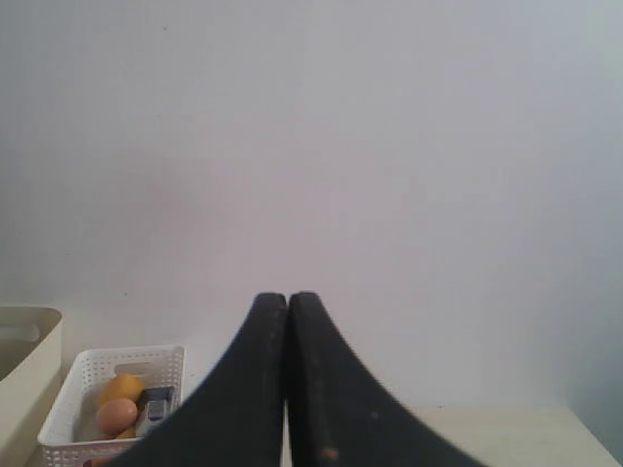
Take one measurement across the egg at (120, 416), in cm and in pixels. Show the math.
Actual size: about 5.2 cm
Edges: (96, 416), (136, 416)
Apparent size = 136 - 96 = 40 px
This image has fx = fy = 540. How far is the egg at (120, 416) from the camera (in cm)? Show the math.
Distance = focal length * actual size / apparent size = 540 * 5.2 / 40 = 70.2 cm
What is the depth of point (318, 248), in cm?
75.2
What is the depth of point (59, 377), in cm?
74.5
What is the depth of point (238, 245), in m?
0.755
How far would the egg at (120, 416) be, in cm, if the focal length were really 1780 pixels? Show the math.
Distance = focal length * actual size / apparent size = 1780 * 5.2 / 40 = 231.4 cm
